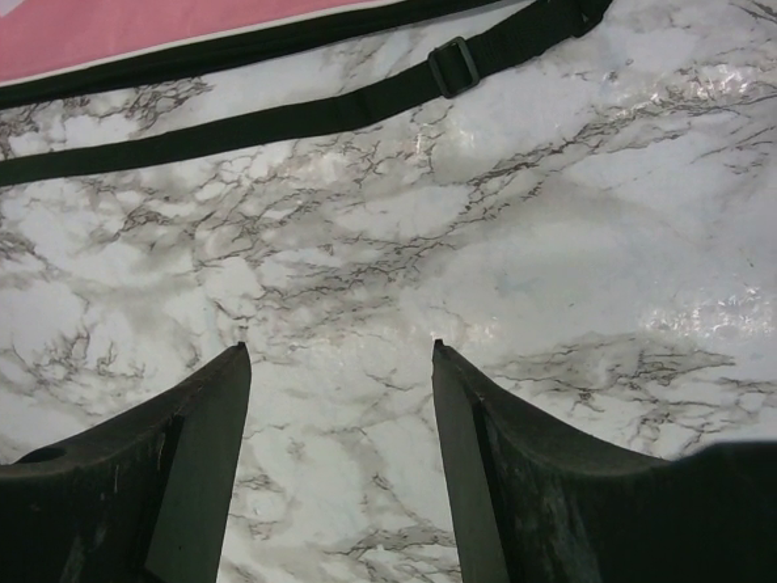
Prompt: If you want to line up with the black webbing strap, is it a left or a right move?
Response: right

Prompt: How far must the jaws travel forward to reach the level of the black webbing strap? Use millimeters.
Response: 148

